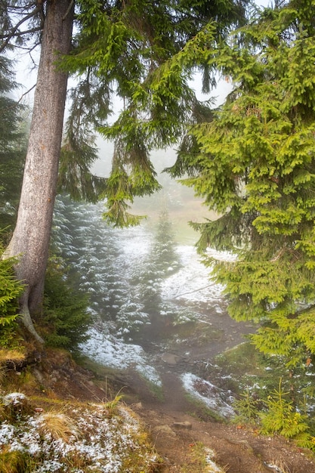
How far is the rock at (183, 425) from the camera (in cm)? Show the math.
Opposite edges: (172, 424), (192, 425)
Physical span: about 32.8 cm
Apparent span = sqrt((192 - 172)^2 + (425 - 424)^2) = 20 px
Focal length: about 270 px
Depth = focal length * physical span / apparent span = 270 * 32.8 / 20 = 442.8 cm
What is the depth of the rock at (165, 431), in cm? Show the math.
Opposite edges: (153, 429), (176, 434)
Physical span: about 32.7 cm
Apparent span = sqrt((176 - 153)^2 + (434 - 429)^2) = 24 px
Depth = focal length * physical span / apparent span = 270 * 32.7 / 24 = 367.9 cm
